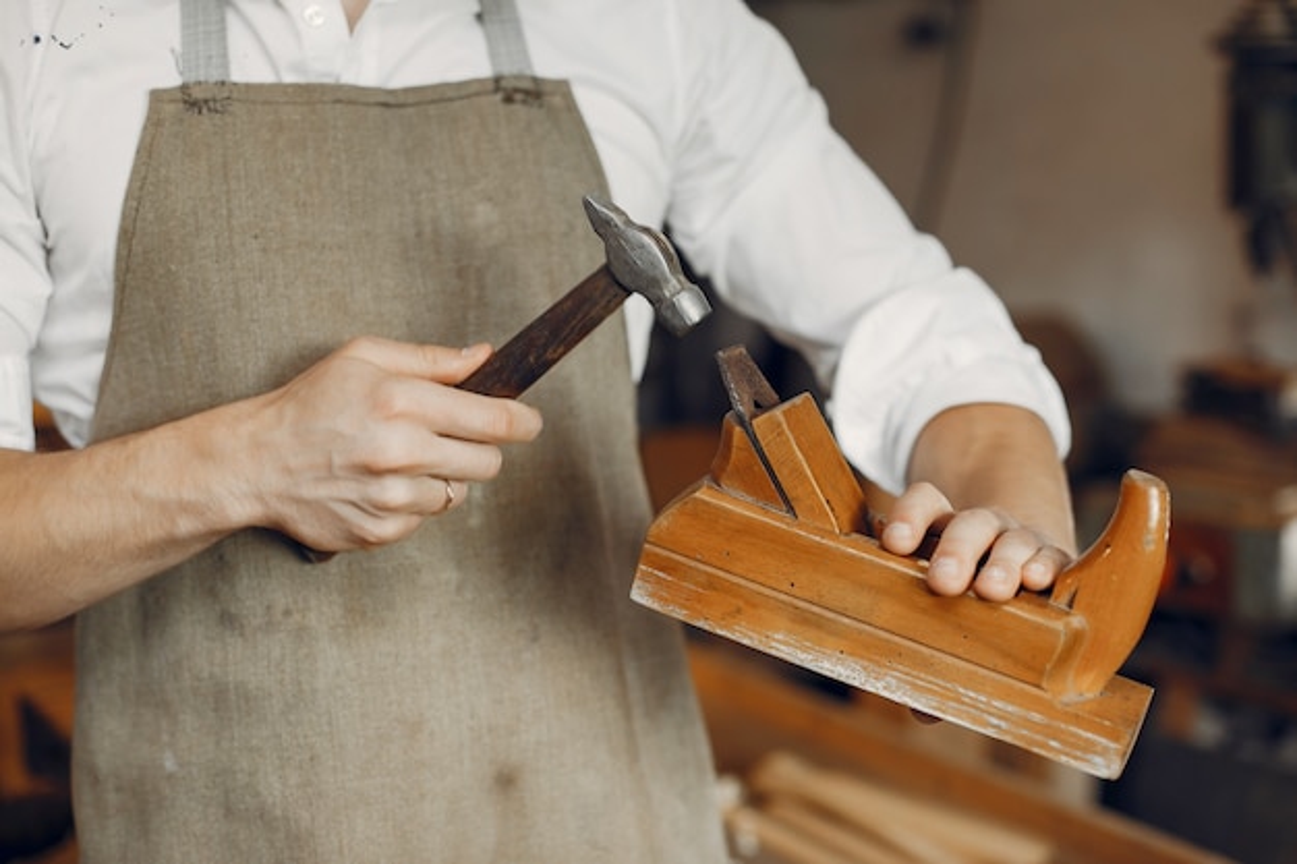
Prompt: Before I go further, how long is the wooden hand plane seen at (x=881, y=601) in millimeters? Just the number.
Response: 239

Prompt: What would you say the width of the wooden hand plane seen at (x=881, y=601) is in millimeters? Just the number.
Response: 64

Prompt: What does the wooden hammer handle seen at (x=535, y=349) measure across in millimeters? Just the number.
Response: 22

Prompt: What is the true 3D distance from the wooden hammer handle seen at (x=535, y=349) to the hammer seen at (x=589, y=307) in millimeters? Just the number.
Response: 33

